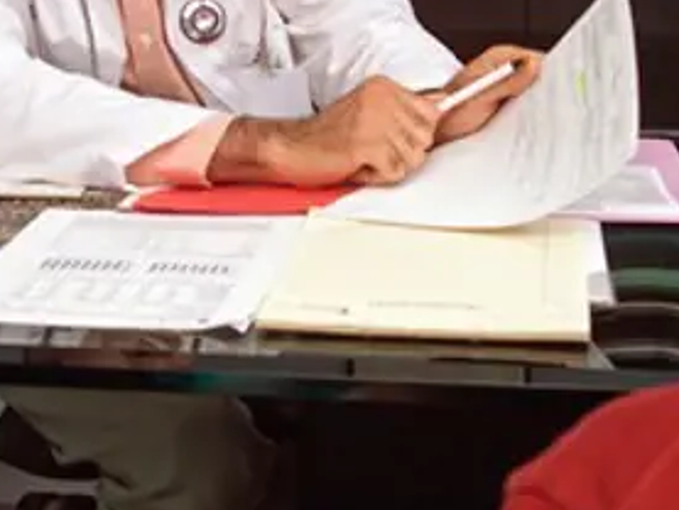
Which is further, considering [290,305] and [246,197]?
[246,197]

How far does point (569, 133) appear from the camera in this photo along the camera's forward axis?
1.39 metres

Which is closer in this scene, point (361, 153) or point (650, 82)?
point (361, 153)

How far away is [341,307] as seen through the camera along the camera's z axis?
1144mm

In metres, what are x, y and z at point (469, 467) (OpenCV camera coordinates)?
(0.12, 0.19, 1.61)

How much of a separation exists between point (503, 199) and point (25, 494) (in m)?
0.93

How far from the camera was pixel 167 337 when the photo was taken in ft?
3.68

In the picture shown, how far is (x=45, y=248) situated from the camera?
50.9 inches

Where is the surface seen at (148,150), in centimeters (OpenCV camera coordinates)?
(-16, -9, 151)

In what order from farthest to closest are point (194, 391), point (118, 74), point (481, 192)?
1. point (118, 74)
2. point (481, 192)
3. point (194, 391)

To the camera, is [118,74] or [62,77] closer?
[62,77]

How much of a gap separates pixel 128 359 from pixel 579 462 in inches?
16.5

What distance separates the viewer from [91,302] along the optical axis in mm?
1171

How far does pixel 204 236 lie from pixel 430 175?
22 cm

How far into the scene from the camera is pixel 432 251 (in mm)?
1269

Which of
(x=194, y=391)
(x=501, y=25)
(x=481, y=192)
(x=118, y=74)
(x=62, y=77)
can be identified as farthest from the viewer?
(x=501, y=25)

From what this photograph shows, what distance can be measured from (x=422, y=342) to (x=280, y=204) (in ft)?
1.09

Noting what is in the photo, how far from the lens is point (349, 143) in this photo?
1448mm

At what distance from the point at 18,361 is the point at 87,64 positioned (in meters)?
0.86

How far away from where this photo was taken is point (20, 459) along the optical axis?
5.99 ft

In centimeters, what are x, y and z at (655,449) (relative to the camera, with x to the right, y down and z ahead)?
(13, 8, 72)

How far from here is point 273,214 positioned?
4.52 feet

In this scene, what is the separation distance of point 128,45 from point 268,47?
17 cm
